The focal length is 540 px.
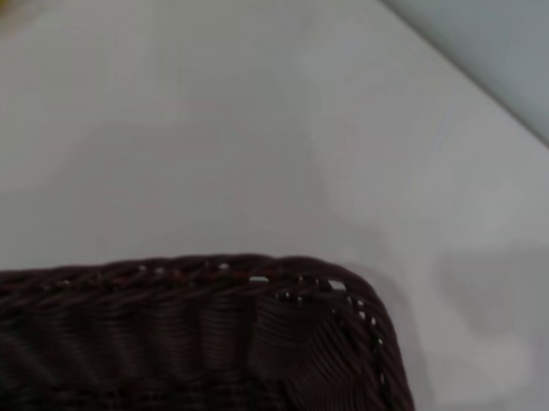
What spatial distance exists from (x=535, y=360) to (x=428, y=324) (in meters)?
0.068

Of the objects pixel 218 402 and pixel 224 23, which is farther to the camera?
pixel 224 23

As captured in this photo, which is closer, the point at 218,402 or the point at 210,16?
the point at 218,402

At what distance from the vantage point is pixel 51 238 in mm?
331

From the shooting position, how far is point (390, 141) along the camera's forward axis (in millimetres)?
370

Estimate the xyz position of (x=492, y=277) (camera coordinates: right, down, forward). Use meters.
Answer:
(0.138, 0.045, 0.346)

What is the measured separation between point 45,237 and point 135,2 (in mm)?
179

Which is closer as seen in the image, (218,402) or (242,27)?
(218,402)

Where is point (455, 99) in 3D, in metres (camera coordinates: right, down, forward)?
(0.129, -0.076, 0.389)

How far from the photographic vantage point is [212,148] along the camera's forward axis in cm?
35.8

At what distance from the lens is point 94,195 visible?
342 millimetres

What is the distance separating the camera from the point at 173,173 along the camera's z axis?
35.0 centimetres

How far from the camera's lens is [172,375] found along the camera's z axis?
28.4 cm

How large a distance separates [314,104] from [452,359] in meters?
0.186

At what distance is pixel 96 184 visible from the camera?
1.130ft

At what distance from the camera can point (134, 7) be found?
39.1 cm

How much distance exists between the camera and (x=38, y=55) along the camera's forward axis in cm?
37.5

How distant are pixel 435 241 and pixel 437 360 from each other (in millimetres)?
73

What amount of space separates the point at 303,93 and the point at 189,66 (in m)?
0.081

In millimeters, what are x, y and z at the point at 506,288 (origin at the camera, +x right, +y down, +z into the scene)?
(146, 53, 344)

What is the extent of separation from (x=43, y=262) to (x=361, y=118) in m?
0.221
